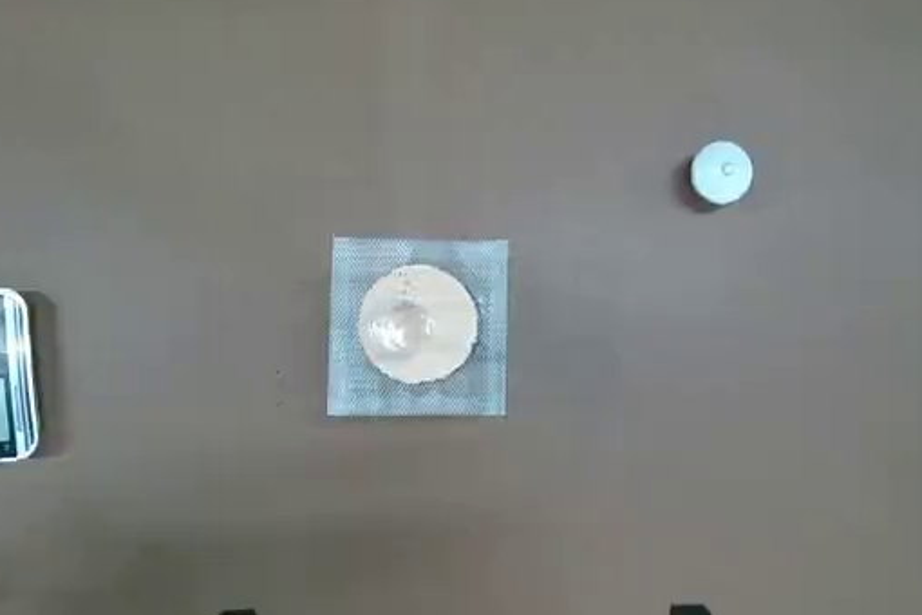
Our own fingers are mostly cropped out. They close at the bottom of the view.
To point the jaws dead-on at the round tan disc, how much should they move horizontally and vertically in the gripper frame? left 0.057 meters / up 0.052 meters
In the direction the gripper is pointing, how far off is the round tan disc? 0.344 meters
